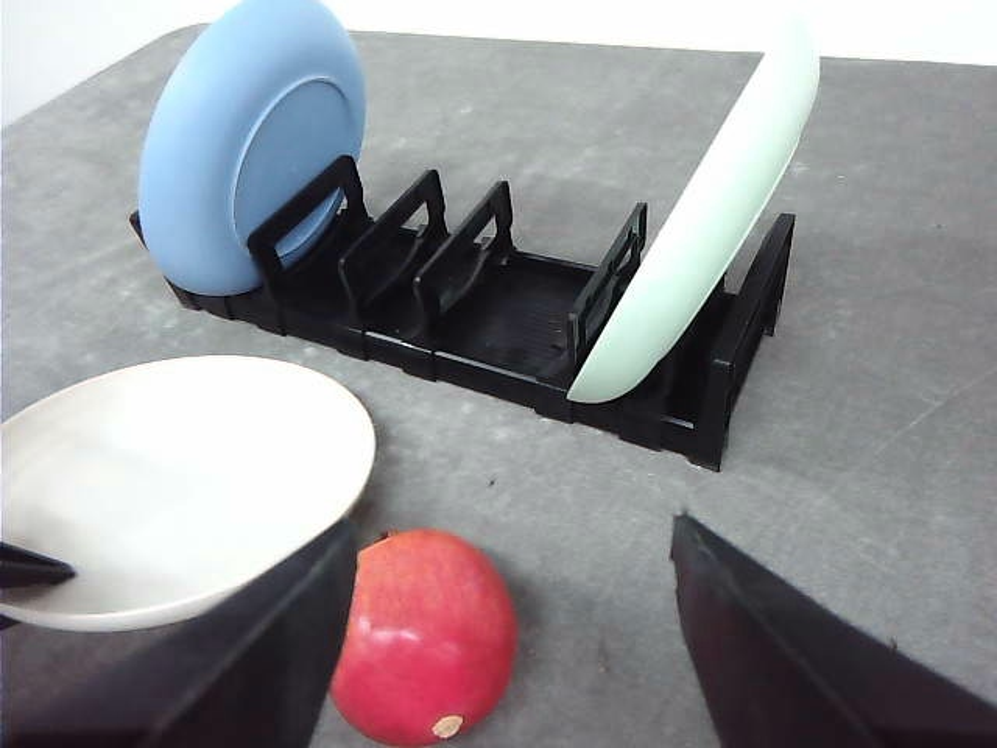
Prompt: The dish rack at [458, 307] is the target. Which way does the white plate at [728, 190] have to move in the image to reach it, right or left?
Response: Left

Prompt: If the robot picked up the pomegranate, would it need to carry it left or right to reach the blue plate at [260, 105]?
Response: Left

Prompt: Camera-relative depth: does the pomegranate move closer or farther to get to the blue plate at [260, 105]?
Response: Farther

